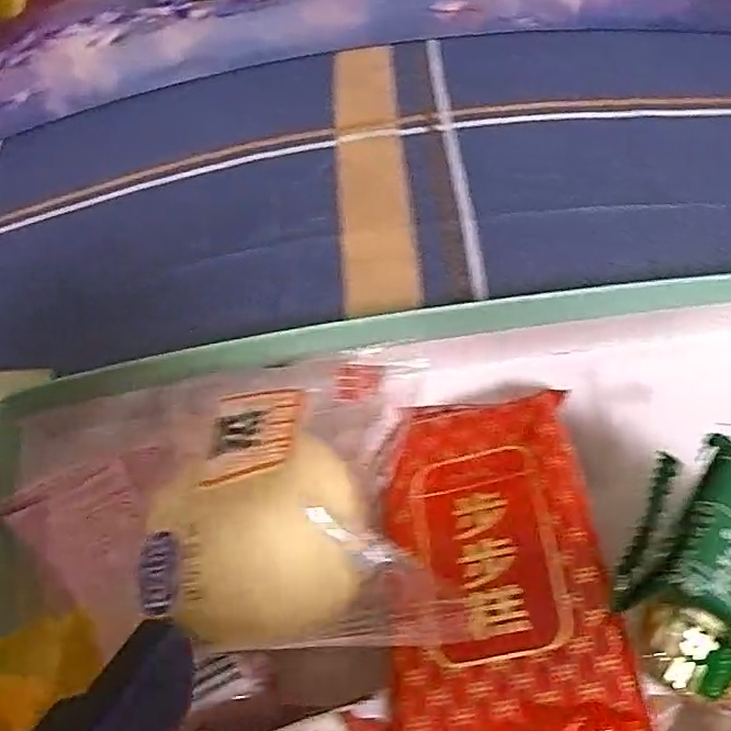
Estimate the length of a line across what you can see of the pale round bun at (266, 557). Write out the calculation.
Physical size ≈ 3.7 cm
Edge pixels: (240, 477), (293, 639)
Size in pixels = √((293 - 240)² + (639 - 477)²) = 170 px
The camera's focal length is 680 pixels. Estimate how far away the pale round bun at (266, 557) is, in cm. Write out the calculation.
Depth = focal length · physical size / size in pixels = 680 · 3.7 / 170 = 14.8 cm
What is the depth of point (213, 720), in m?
0.140
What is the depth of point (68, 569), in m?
0.154
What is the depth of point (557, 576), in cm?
15.6
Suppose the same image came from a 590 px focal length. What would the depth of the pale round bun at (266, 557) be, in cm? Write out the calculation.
Depth = focal length · physical size / size in pixels = 590 · 3.7 / 170 = 12.8 cm
